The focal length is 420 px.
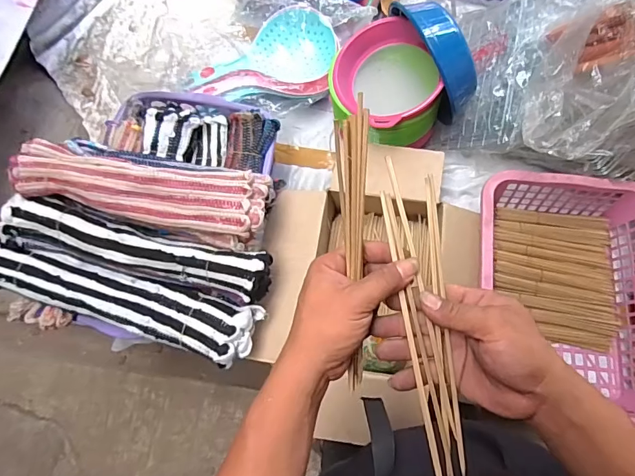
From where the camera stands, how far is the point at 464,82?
72.2cm

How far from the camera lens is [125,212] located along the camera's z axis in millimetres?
677

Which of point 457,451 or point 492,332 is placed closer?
point 492,332

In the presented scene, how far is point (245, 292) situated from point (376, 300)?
37.9 cm

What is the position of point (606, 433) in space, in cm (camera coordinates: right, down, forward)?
(19.6, 13.2, 27.5)

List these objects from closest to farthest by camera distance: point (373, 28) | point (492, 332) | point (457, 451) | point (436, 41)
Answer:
point (492, 332) < point (457, 451) < point (436, 41) < point (373, 28)

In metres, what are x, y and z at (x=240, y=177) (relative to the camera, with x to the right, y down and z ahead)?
(-0.113, -0.096, 0.663)

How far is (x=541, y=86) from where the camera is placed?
2.112 ft

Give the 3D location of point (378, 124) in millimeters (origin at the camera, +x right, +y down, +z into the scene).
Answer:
(108, -199, 712)

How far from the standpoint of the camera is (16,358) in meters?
1.43

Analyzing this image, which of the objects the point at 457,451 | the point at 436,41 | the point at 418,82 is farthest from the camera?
the point at 418,82

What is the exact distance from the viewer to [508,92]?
0.73 m

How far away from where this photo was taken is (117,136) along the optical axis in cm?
79.5

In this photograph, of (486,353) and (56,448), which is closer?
(486,353)

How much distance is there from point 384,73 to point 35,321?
0.73 metres

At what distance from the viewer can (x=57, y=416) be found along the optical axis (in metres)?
1.34

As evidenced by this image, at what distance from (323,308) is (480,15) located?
825 millimetres

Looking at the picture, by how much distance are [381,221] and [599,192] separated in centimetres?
40.9

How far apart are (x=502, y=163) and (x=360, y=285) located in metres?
0.68

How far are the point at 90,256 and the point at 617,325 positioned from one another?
916 mm

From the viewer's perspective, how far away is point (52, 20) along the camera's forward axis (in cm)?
151.8

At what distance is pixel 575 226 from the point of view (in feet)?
2.62
